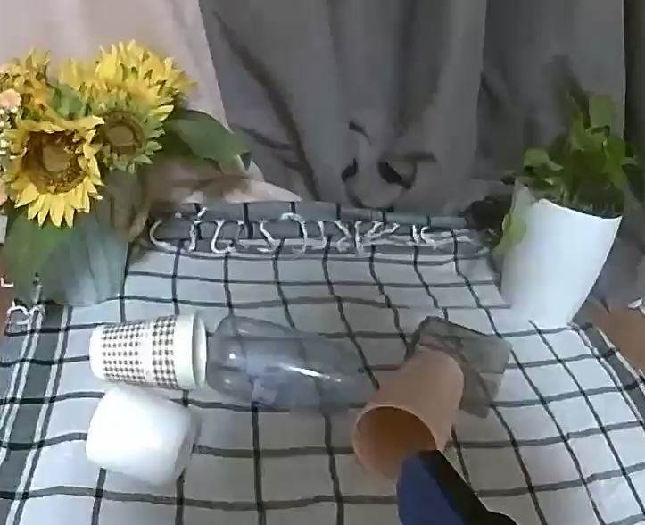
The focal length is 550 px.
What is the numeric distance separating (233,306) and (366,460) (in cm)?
24.1

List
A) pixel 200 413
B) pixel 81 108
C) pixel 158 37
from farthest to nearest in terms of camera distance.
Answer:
pixel 158 37
pixel 200 413
pixel 81 108

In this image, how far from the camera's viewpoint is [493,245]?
73.7 cm

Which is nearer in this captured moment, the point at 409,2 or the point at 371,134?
the point at 409,2

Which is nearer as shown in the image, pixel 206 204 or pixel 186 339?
pixel 186 339

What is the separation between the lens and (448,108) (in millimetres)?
621

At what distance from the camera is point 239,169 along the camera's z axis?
28.17 inches

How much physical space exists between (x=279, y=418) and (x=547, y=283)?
1.161ft

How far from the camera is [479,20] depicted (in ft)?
1.883

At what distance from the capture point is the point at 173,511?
1.162ft

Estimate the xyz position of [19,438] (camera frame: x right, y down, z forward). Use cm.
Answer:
(-24.1, 14.5, 37.9)

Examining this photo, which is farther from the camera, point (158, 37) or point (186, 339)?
point (158, 37)

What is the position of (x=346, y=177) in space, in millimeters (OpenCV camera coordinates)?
(33, -109, 704)

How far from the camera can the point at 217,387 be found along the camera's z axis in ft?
1.536

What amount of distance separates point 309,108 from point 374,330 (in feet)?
0.873

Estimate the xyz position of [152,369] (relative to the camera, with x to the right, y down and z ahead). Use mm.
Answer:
(-138, 88, 431)

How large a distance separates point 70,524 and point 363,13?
57.6cm

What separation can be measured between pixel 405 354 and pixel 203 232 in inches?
12.25

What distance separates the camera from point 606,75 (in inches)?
23.29

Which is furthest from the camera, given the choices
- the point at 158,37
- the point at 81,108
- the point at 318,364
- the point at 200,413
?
the point at 158,37

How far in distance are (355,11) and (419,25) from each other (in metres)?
0.080

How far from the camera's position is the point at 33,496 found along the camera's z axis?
335mm

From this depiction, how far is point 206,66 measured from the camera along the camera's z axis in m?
0.646
